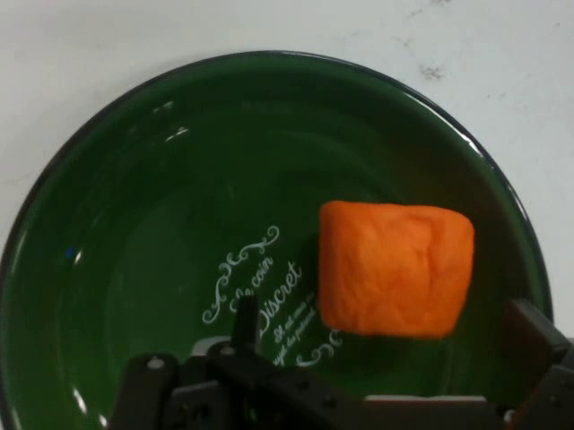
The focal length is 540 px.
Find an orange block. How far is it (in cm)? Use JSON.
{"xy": [395, 262], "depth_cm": 19.7}
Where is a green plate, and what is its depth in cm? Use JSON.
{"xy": [176, 208], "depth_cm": 25.6}
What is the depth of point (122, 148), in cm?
24.6
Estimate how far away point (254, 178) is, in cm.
26.0
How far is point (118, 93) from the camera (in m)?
0.28
